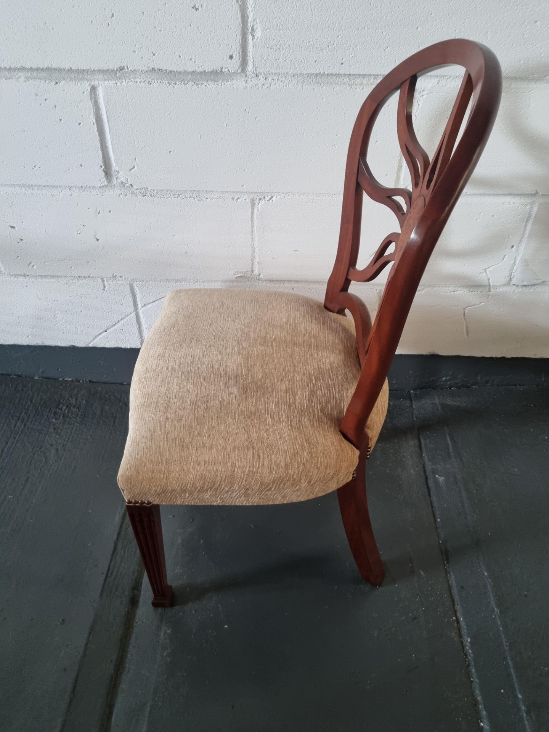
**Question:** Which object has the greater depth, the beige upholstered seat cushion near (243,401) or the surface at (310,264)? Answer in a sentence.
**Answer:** As for the beige upholstered seat cushion near (243,401) and the surface at (310,264), the farther away is the surface at (310,264).

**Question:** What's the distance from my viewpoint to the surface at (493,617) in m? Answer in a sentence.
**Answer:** In this image, the depth of the surface at (493,617) is roughly 1.27 meters.

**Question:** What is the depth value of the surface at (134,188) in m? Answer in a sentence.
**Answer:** In this image, the depth of the surface at (134,188) is roughly 1.41 meters.

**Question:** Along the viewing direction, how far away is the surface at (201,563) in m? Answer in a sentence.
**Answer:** From where the picture was taken, the surface at (201,563) is about 1.36 meters away.

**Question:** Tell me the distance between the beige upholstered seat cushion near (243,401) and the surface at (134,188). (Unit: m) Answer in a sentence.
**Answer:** Going straight from the beige upholstered seat cushion near (243,401) to the surface at (134,188) covers 0.61 meters.

